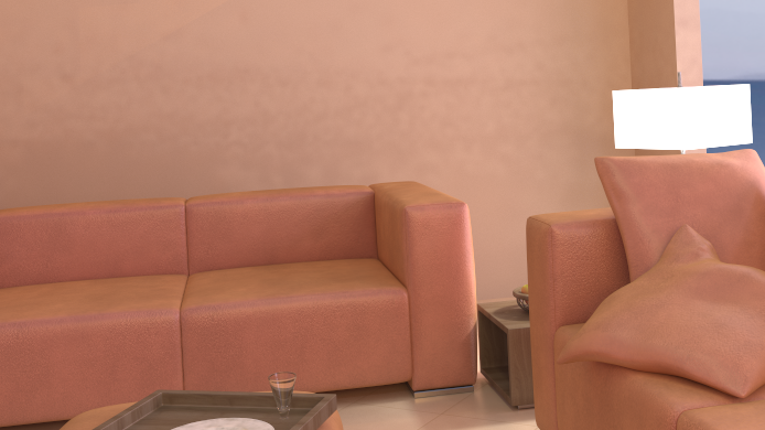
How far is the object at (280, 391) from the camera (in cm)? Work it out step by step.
Edge pixels: (282, 372), (282, 414)
Physical size ≈ 9.1 cm
Apparent size = 414 - 372 = 42 px
Focal length ≈ 980 px
Distance from the camera = focal length · physical size / apparent size = 980 · 9.1 / 42 = 212.3 cm
